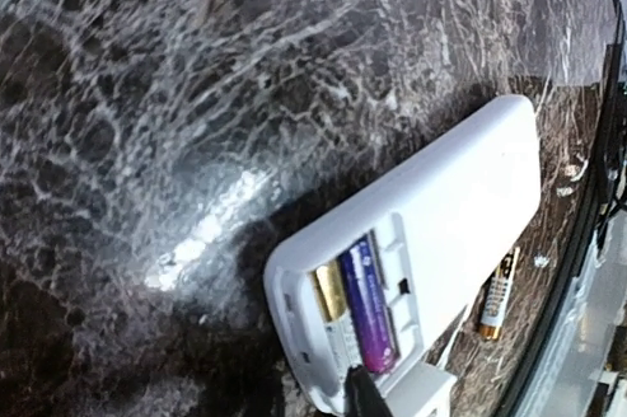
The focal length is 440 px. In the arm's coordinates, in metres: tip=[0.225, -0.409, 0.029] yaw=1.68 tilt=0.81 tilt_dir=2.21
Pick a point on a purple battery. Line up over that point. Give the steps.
Purple battery: at (358, 263)
Where the gripper would land: (315, 384)
Gap right in the image ≈ 0.009 m
Gap up in the image ≈ 0.029 m
Image right, in the arm's axes = (cos(yaw), sin(yaw)) = (cos(1.68), sin(1.68)) = (-0.109, 0.994)
Image up, in the arm's axes = (-sin(yaw), cos(yaw)) = (-0.994, -0.109)
Move = gap right × image right + gap up × image up = 0.009 × (-0.109, 0.994) + 0.029 × (-0.994, -0.109) = (-0.030, 0.006) m
Goal = tip + move = (0.225, -0.409) + (-0.030, 0.006) = (0.195, -0.403) m
Distance to move = √((-0.030)² + 0.006²) = 0.031 m
Already lined up (within 0.02 m)? 0.031 ≥ 0.02, so no
